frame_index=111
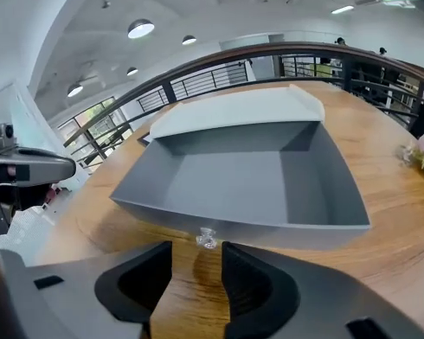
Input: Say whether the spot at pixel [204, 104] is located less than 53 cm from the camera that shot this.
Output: Yep.
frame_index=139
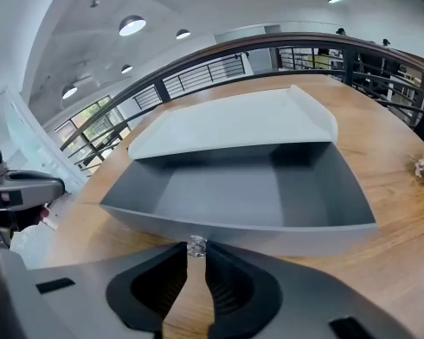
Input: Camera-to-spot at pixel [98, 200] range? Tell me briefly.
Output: It's 23.9 cm away.
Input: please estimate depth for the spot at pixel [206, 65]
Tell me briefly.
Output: Close to 466.2 cm.
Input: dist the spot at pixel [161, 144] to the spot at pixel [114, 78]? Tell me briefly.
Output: They're about 731.3 cm apart.
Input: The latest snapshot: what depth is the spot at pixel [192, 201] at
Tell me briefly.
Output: Looks like 17.2 cm.
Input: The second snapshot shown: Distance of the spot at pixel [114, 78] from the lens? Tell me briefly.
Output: 440.9 cm.
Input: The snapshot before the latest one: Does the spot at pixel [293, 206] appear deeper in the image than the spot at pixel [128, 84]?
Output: Nope.
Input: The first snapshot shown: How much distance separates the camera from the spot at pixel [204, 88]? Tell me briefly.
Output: Roughly 567.0 cm.
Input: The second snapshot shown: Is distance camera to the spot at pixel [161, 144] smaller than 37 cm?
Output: Yep.
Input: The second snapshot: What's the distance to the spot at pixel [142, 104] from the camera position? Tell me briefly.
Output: The depth is 652.8 cm.
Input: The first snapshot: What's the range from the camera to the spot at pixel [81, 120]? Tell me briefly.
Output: Somewhere near 422.3 cm.
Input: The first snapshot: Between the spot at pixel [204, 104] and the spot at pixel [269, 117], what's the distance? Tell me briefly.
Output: Somewhere around 14.2 cm.
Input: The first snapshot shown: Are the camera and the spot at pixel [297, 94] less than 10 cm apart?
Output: Nope.
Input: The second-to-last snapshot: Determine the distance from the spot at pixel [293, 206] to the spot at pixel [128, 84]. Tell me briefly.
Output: It's about 838.1 cm.
